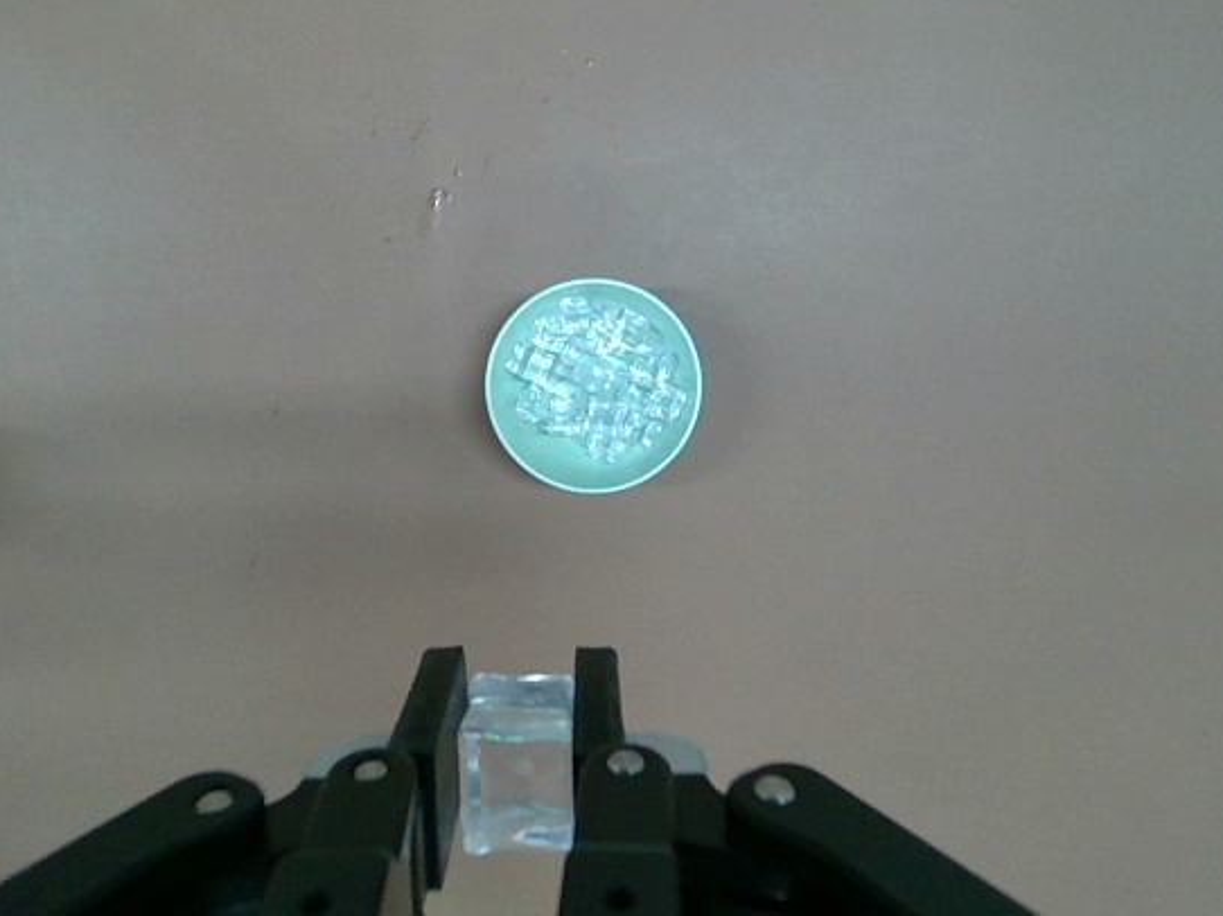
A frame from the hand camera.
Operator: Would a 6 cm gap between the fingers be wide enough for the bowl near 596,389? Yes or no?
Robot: No.
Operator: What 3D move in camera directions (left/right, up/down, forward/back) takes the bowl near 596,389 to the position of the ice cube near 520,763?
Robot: 2.3 cm to the left, 5.5 cm down, 43.3 cm back.
